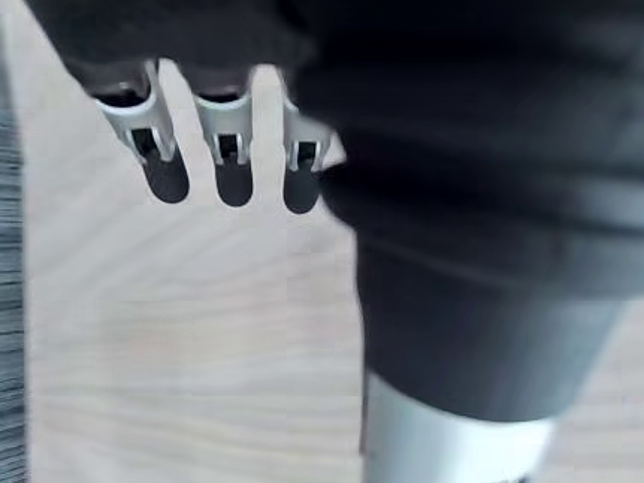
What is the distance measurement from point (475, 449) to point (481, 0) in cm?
5.3

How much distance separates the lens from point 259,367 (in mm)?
327

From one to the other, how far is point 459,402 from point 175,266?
0.354 meters

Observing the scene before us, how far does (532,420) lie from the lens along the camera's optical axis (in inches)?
2.30

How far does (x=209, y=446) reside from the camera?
357mm

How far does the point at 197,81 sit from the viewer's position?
113 mm

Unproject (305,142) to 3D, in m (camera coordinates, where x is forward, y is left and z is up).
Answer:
(0.159, 0.006, 0.034)

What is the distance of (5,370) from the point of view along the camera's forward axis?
1.719 ft

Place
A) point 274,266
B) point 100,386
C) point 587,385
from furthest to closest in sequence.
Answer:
point 100,386
point 274,266
point 587,385

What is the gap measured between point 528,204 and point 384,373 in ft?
0.103

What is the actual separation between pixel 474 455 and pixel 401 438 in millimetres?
10

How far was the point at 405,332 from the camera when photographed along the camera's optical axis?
2.50 inches

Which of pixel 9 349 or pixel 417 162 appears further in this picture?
pixel 9 349

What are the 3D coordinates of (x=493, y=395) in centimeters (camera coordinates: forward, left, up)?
(5.8, -2.2, -2.0)

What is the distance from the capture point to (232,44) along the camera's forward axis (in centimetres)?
6.2

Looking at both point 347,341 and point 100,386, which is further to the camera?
point 100,386

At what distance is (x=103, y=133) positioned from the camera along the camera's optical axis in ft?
1.465

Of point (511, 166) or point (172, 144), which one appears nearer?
point (511, 166)

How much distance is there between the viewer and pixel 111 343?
436mm

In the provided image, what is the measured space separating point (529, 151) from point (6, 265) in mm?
673

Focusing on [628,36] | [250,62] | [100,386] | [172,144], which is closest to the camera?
[628,36]

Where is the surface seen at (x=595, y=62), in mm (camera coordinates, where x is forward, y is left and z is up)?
(41, -23, 15)
